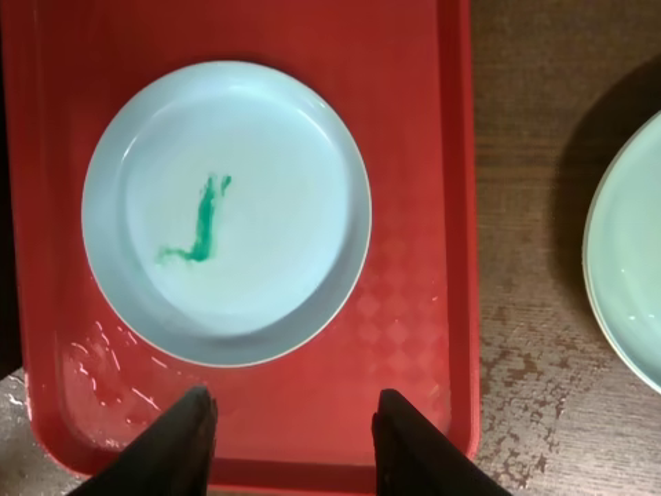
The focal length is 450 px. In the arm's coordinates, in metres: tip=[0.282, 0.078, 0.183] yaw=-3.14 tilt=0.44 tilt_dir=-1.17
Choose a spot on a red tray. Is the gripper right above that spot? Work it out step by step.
Red tray: at (419, 358)
Spot straight below the gripper: (345, 299)
Error right in the picture ≈ 0.045 m
Error up in the picture ≈ -0.036 m
Picture right, in the arm's axes = (cos(yaw), sin(yaw)) = (cos(-3.14), sin(-3.14)) = (-1.000, -0.002)
Picture up, in the arm's axes = (-sin(yaw), cos(yaw)) = (0.002, -1.000)
Move = error right · picture right + error up · picture up = 0.045 · (-1.000, -0.002) + (-0.036) · (0.002, -1.000) = (-0.045, 0.036) m
Target = tip + move = (0.282, 0.078) + (-0.045, 0.036) = (0.237, 0.114) m
Distance to move = √((-0.045)² + 0.036²) = 0.058 m
Lined up (within 0.02 m)? 0.058 ≥ 0.02, so no
